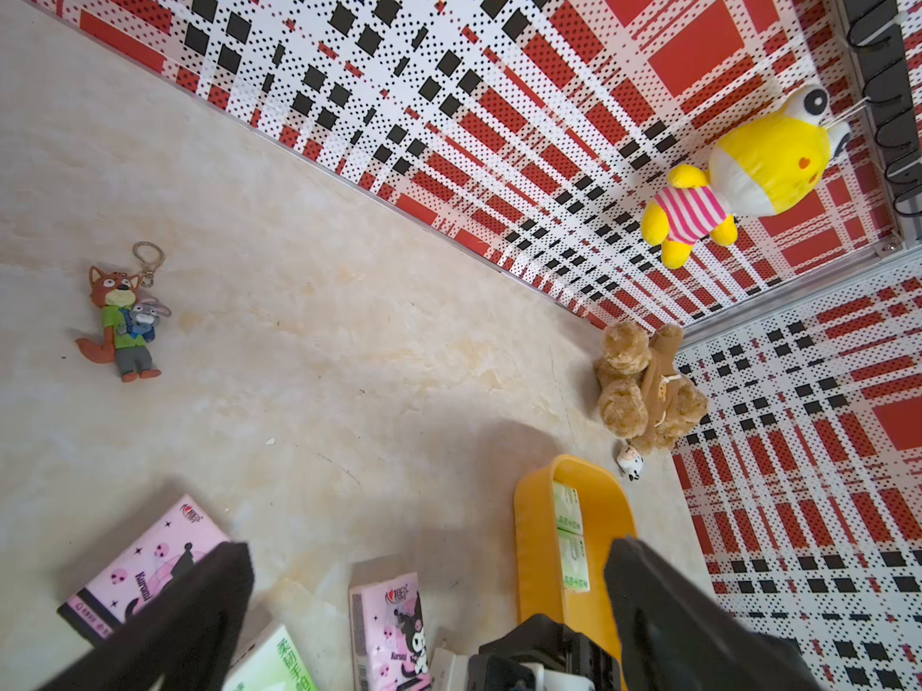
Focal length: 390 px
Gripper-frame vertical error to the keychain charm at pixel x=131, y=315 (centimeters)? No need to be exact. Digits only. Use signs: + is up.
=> -2
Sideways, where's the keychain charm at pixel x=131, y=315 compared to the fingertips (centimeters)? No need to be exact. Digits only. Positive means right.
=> -21
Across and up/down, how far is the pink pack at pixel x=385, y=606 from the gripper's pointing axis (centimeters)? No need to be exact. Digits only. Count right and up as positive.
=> [-3, -22]
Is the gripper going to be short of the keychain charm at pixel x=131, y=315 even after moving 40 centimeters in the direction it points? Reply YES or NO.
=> NO
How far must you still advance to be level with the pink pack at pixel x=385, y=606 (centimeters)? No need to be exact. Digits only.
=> 12
